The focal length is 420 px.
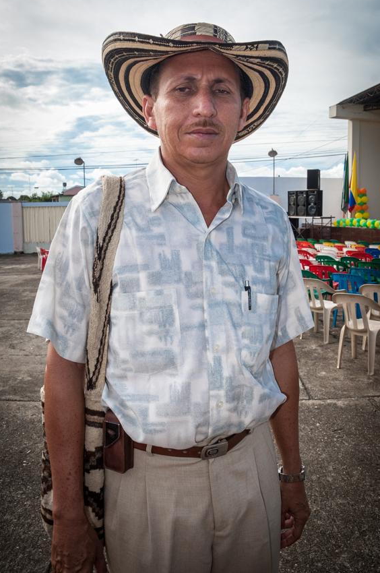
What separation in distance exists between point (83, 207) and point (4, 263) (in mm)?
17949

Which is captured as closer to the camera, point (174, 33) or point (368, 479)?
point (174, 33)

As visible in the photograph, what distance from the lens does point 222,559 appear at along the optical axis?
1.24m

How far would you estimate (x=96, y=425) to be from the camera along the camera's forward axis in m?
1.20

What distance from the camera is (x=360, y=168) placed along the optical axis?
746 inches

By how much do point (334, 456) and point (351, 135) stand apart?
18628 mm

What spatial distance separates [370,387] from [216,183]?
3722 millimetres

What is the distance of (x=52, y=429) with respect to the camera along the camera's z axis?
1187 millimetres

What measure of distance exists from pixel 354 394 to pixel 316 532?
6.64 feet

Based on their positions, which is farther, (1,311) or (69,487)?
(1,311)

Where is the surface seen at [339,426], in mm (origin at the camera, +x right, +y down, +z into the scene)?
(1267, 1181, 3556)

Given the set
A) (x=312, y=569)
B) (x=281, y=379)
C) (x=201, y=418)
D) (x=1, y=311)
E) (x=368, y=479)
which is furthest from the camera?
(x=1, y=311)

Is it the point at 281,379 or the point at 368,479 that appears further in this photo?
the point at 368,479

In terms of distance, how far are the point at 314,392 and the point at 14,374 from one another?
331cm

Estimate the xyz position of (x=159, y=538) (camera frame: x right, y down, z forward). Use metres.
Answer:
(-0.09, 0.72, 1.20)

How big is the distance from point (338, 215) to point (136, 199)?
112 feet

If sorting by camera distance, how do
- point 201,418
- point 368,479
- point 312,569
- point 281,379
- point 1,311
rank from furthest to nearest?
point 1,311, point 368,479, point 312,569, point 281,379, point 201,418

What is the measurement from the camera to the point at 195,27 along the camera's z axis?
130 cm

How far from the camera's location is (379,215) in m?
19.3

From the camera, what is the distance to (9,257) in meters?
20.5

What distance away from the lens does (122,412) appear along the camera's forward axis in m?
1.18

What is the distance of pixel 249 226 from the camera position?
4.46 ft

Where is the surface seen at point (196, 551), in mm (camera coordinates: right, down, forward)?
(18, 760, 1207)
